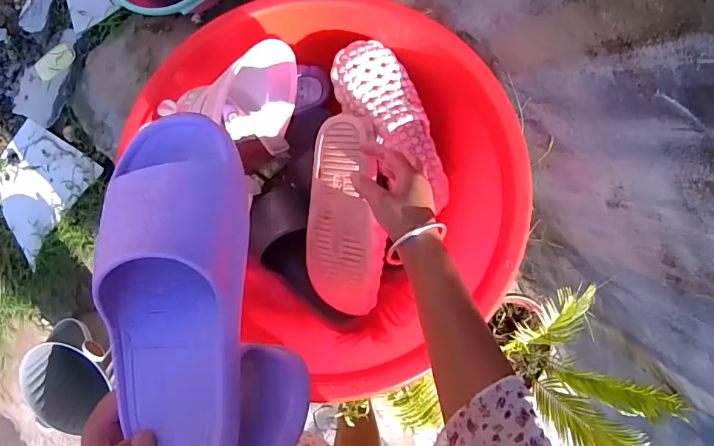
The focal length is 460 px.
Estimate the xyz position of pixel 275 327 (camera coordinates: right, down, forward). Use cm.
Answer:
(-12.1, 15.6, 65.6)

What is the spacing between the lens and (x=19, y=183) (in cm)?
100.3

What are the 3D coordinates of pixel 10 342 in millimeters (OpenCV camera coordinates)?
(-1061, 354, 1068)

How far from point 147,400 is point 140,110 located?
39.3 cm

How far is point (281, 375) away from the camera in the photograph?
30.8cm

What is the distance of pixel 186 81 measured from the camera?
554 mm

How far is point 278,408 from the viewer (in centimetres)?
29.7

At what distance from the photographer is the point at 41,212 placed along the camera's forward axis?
101.6 cm

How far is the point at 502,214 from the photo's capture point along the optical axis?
536mm

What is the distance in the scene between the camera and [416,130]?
0.65m

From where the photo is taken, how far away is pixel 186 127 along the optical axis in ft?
1.03

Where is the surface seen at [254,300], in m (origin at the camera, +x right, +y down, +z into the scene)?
(-0.157, 0.119, 0.683)

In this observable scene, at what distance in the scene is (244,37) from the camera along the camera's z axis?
0.57 m

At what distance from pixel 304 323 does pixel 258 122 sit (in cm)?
30.5
